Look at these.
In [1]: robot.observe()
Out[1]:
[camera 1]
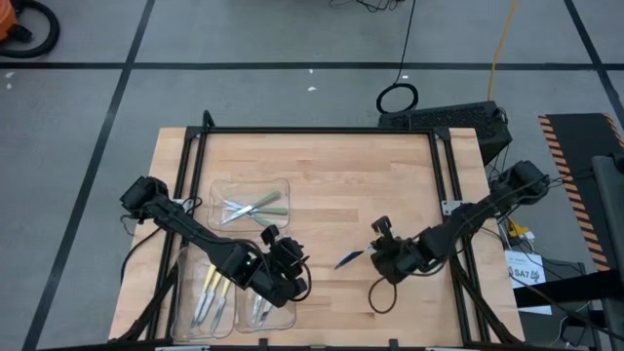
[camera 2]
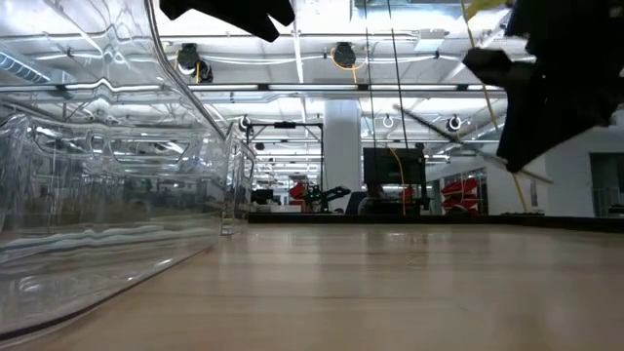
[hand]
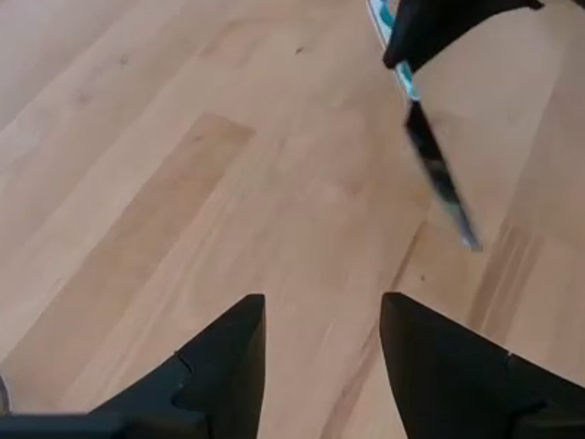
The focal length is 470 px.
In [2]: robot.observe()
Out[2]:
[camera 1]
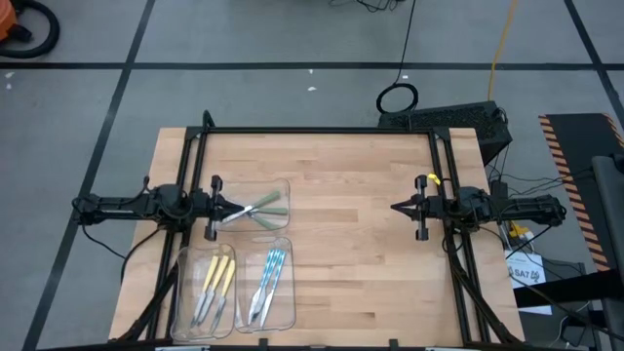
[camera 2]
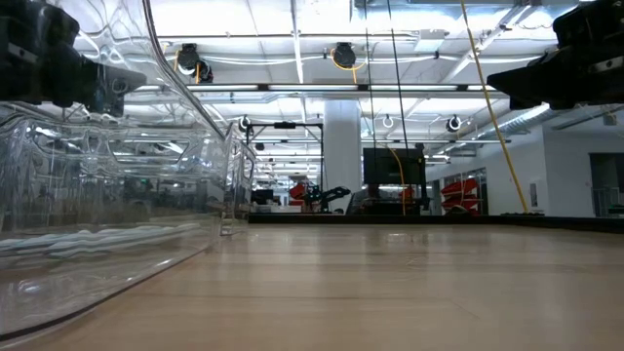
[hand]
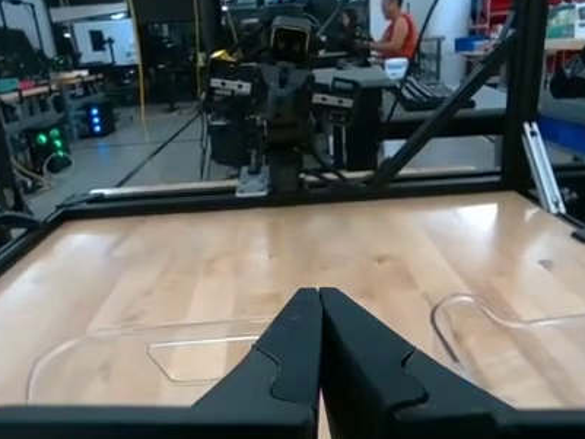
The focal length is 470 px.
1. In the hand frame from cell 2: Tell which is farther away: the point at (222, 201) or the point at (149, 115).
The point at (149, 115) is further away.
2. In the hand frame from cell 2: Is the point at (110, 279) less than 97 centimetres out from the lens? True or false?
True.
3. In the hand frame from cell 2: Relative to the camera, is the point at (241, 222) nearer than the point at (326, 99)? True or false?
False.
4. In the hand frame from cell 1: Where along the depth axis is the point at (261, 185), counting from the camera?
34.0 centimetres or so.
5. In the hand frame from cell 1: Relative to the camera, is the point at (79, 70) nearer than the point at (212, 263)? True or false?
False.
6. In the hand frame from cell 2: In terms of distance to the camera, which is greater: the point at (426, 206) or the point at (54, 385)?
I think the point at (426, 206).
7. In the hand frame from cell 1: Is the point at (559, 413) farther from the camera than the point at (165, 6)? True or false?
False.
